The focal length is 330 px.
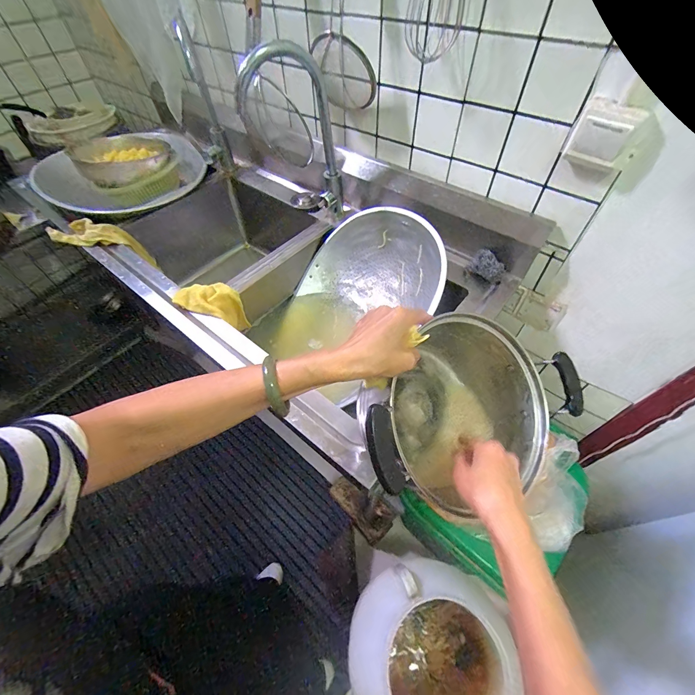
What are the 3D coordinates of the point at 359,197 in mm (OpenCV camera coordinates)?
(33, -411, 889)

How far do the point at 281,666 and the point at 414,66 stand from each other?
1.70 meters

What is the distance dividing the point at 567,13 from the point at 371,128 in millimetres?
398

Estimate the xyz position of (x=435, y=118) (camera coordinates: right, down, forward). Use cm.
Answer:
(18.2, -47.6, 67.7)

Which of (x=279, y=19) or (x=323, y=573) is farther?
(x=323, y=573)

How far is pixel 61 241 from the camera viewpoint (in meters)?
0.78

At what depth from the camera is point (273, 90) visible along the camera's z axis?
2.669 ft

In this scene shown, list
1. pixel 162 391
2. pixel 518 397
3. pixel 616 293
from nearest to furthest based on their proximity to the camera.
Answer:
1. pixel 162 391
2. pixel 518 397
3. pixel 616 293

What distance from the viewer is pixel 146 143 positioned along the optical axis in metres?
0.97

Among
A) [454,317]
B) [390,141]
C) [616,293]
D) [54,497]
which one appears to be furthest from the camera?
[390,141]

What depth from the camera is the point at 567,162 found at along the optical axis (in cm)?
57.5

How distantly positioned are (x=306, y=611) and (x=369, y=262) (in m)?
1.23

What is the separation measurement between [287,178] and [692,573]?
1347mm

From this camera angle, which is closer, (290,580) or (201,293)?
(201,293)

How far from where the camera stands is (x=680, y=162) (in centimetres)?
49.3

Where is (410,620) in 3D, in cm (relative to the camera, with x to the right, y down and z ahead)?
(19.4, 84.2, 100.3)

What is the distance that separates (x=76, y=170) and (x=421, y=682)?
172.8 centimetres

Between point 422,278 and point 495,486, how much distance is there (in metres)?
0.48

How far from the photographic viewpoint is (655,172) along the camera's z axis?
514 mm

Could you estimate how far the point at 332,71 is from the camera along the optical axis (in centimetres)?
67.0

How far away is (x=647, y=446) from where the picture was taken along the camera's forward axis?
834mm

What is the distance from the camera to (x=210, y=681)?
104.5 cm
